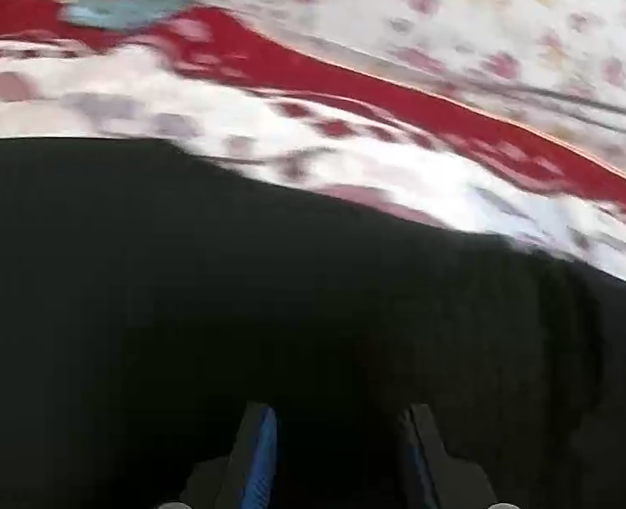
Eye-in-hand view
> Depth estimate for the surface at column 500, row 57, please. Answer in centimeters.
Roughly 42.0 centimeters
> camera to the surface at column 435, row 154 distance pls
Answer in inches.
Roughly 13.0 inches
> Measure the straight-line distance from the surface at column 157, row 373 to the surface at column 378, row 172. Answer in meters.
Roughly 0.196 meters
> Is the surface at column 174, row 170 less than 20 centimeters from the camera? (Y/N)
Y
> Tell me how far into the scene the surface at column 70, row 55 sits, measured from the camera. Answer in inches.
Roughly 12.3 inches
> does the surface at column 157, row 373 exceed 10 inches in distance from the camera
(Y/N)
N
